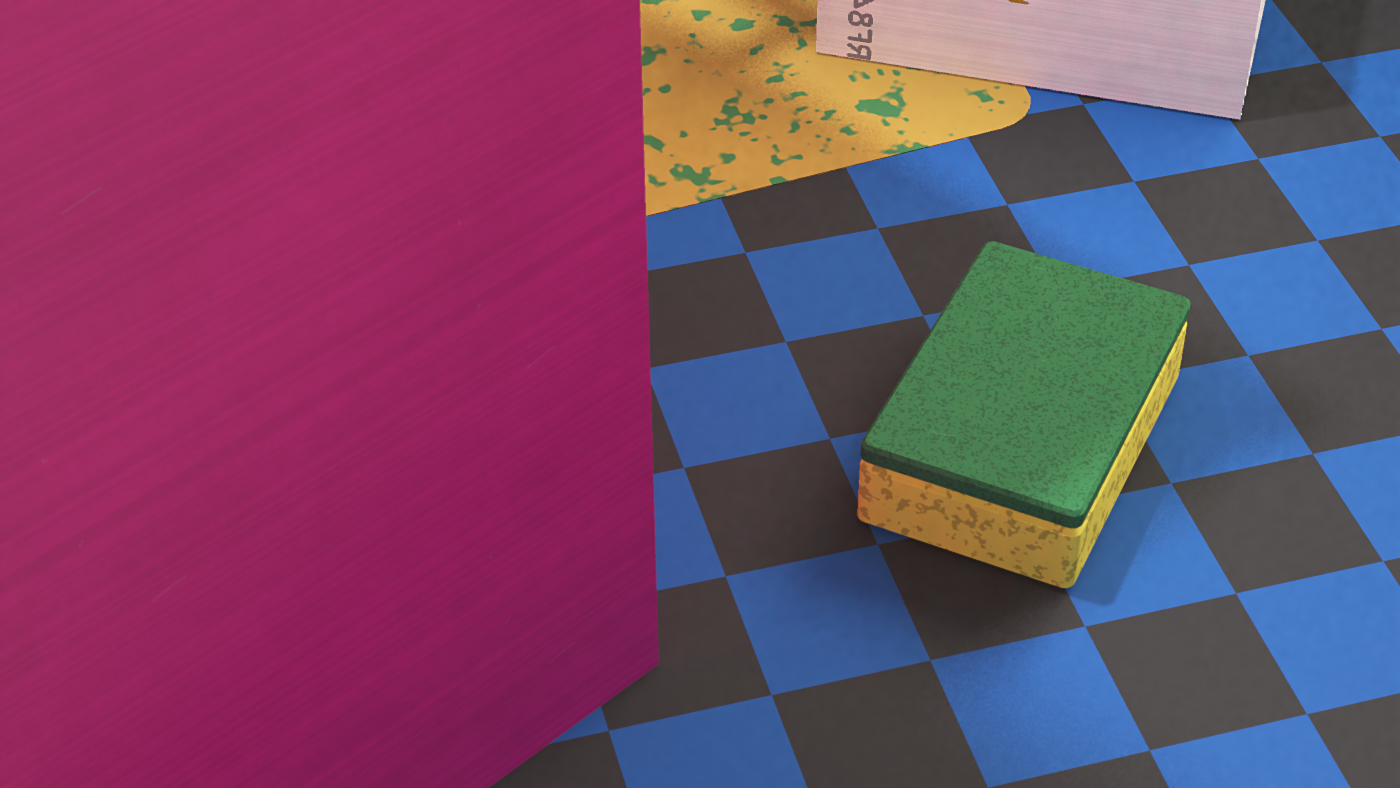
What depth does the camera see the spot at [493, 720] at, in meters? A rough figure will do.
approx. 0.54m
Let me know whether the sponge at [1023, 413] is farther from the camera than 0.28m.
yes
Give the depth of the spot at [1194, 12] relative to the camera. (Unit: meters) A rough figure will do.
approx. 0.71m
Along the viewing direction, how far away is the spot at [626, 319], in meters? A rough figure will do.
approx. 0.50m
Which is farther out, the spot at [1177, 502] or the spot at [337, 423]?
the spot at [1177, 502]
